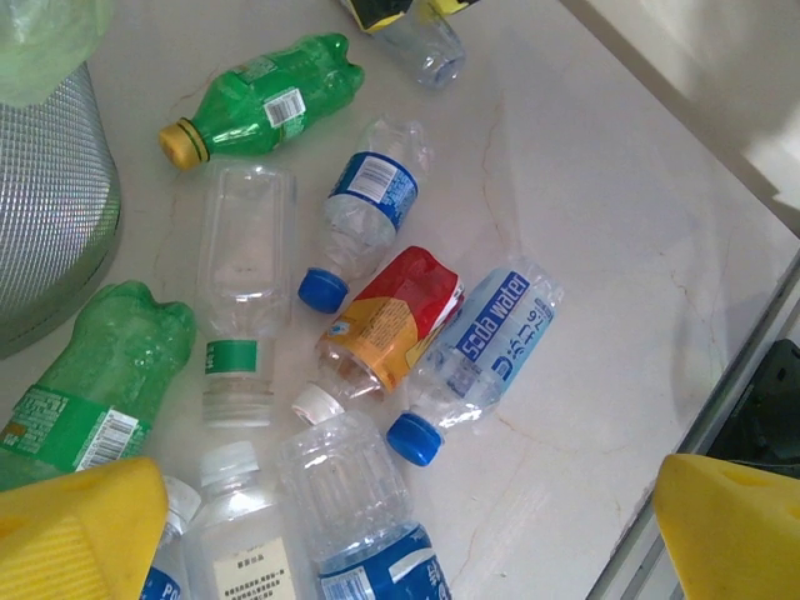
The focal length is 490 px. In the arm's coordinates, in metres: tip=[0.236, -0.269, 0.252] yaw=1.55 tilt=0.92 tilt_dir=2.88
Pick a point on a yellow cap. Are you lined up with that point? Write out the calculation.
Yellow cap: pixel (181, 144)
Where the gripper would land if lowered vertically: (301, 511)
Gap right in the picture ≈ -0.098 m
Gap up in the picture ≈ 0.224 m
Picture right, in the arm's axes = (cos(yaw), sin(yaw)) = (cos(1.55), sin(1.55)) = (0.021, 1.000)
Picture up, in the arm's axes = (-sin(yaw), cos(yaw)) = (-1.000, 0.021)
Move = gap right * picture right + gap up * picture up = -0.098 * (0.021, 1.000) + 0.224 * (-1.000, 0.021) = (-0.226, -0.093) m
New position = tip + move = (0.236, -0.269) + (-0.226, -0.093) = (0.010, -0.362) m
Distance to move = sqrt((-0.226)^2 + (-0.093)^2) = 0.244 m
Lined up (within 0.02 m)? 0.244 >= 0.02, so no
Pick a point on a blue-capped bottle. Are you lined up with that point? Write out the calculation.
Blue-capped bottle: pixel (476, 356)
Where the gripper would land if lowered vertically: (301, 511)
Gap right in the picture ≈ 0.101 m
Gap up in the picture ≈ 0.091 m
Picture right, in the arm's axes = (cos(yaw), sin(yaw)) = (cos(1.55), sin(1.55)) = (0.021, 1.000)
Picture up, in the arm's axes = (-sin(yaw), cos(yaw)) = (-1.000, 0.021)
Move = gap right * picture right + gap up * picture up = 0.101 * (0.021, 1.000) + 0.091 * (-1.000, 0.021) = (-0.089, 0.103) m
New position = tip + move = (0.236, -0.269) + (-0.089, 0.103) = (0.147, -0.166) m
Distance to move = sqrt((-0.089)^2 + 0.103^2) = 0.136 m
Lined up (within 0.02 m)? 0.136 >= 0.02, so no
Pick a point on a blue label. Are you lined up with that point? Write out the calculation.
Blue label: pixel (373, 178)
Where the gripper would land if lowered vertically: (301, 511)
Gap right in the picture ≈ 0.030 m
Gap up in the picture ≈ 0.211 m
Picture right, in the arm's axes = (cos(yaw), sin(yaw)) = (cos(1.55), sin(1.55)) = (0.021, 1.000)
Picture up, in the arm's axes = (-sin(yaw), cos(yaw)) = (-1.000, 0.021)
Move = gap right * picture right + gap up * picture up = 0.030 * (0.021, 1.000) + 0.211 * (-1.000, 0.021) = (-0.210, 0.034) m
New position = tip + move = (0.236, -0.269) + (-0.210, 0.034) = (0.026, -0.235) m
Distance to move = sqrt((-0.210)^2 + 0.034^2) = 0.213 m
Lined up (within 0.02 m)? 0.213 >= 0.02, so no
